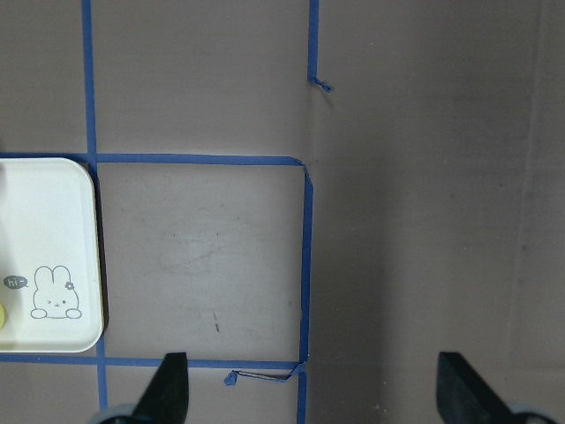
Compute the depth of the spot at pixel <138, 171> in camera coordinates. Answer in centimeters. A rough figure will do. 46 centimeters.
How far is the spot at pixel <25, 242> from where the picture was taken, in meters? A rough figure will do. 0.47 meters.
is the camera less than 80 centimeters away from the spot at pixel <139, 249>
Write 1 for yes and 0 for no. 1
